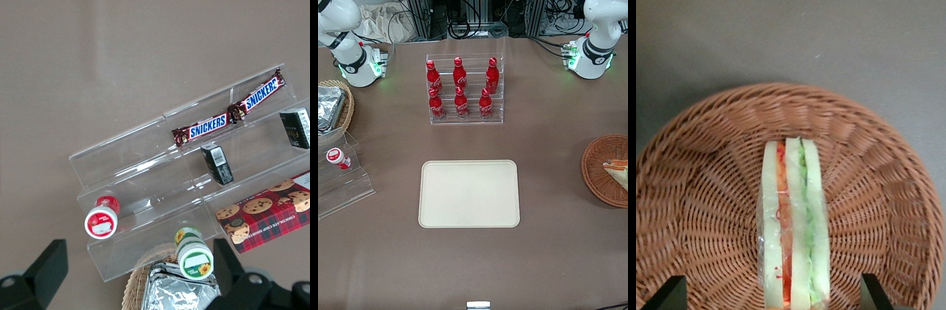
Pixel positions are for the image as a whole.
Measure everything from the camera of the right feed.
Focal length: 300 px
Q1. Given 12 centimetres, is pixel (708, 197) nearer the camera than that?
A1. Nope

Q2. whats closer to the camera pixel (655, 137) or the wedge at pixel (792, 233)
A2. The wedge at pixel (792, 233)

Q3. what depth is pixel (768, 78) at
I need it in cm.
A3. 30.4 centimetres

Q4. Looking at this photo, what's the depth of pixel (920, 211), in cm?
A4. 26.6 centimetres

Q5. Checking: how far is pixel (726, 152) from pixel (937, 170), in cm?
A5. 21.8 centimetres

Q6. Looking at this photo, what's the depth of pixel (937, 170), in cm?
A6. 30.4 centimetres

